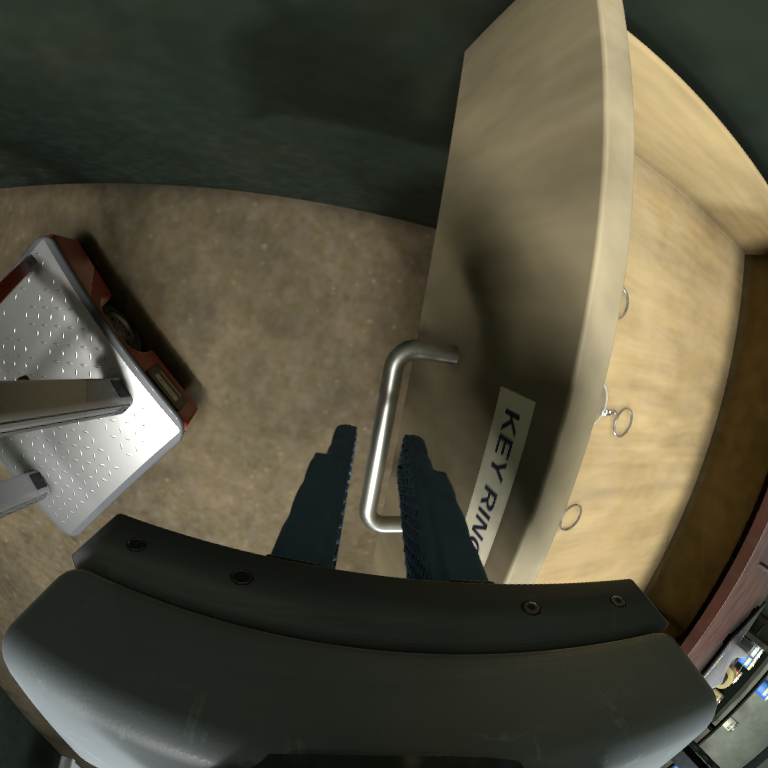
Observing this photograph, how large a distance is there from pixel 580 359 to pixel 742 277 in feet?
1.69

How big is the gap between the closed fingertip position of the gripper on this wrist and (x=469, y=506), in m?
0.06

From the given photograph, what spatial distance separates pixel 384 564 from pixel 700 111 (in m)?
0.43

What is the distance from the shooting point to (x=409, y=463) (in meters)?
0.17

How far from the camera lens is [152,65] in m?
0.26

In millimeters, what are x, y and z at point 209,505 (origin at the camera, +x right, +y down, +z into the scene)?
(-513, 357, 996)

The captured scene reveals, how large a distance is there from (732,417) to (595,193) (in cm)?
49.1

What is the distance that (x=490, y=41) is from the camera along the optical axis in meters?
0.18

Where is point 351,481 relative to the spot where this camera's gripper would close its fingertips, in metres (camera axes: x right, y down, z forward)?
(-0.092, 0.252, 0.888)

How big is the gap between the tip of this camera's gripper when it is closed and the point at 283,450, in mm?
870

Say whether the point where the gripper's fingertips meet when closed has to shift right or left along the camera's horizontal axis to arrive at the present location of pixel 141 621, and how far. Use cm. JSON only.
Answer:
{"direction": "left", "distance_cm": 3.5}

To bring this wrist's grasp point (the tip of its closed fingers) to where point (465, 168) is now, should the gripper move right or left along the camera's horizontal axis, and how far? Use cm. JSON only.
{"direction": "right", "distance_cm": 5.6}

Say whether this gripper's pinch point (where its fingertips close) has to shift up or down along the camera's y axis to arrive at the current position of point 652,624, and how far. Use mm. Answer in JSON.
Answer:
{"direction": "down", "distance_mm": 17}

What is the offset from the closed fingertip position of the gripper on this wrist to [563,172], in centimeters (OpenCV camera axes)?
(7.7, -12.3, -7.9)

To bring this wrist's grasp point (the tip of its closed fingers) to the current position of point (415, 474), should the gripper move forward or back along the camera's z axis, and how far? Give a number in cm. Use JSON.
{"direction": "back", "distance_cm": 5.2}

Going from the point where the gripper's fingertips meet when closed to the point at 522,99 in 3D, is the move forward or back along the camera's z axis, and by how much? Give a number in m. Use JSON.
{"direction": "back", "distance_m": 0.054}

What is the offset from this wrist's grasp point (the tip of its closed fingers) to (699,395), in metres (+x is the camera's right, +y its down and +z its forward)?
(0.399, -0.022, 0.155)

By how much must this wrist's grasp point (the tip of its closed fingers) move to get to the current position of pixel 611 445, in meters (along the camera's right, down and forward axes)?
(0.228, 0.024, 0.119)

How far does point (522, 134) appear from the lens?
0.15m

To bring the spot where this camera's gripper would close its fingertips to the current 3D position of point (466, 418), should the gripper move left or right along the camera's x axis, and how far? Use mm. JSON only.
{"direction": "right", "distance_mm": 46}
